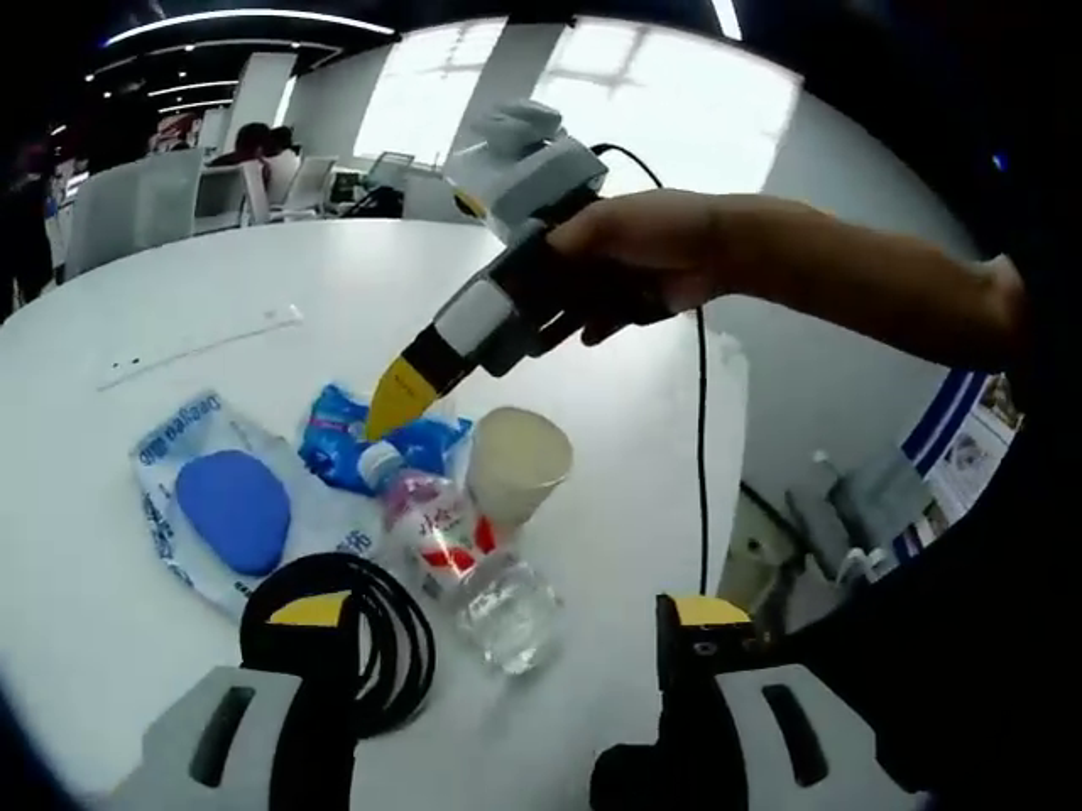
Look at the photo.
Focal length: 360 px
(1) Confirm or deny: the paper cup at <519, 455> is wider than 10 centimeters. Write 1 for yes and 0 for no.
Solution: 0
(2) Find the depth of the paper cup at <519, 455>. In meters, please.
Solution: 0.229 meters
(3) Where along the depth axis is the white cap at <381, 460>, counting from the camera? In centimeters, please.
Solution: 23.9 centimeters
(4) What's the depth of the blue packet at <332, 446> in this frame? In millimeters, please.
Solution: 250 millimeters
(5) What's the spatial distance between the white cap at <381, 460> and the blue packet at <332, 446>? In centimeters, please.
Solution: 5.0 centimeters
